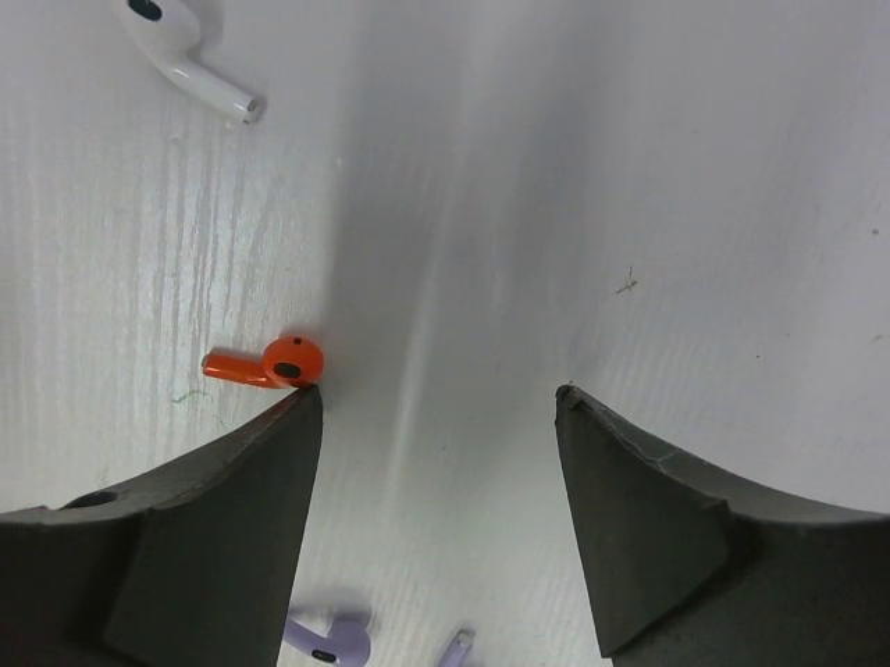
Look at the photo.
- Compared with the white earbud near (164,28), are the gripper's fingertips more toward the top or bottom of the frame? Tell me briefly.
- The gripper's fingertips are nearer the bottom of the frame than the white earbud near (164,28).
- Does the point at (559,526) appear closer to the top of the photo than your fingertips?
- No.
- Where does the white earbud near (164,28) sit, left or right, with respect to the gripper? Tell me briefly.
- The white earbud near (164,28)? left.
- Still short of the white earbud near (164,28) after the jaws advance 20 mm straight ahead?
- yes
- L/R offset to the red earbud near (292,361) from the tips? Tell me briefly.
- 38 mm to the left, more or less.
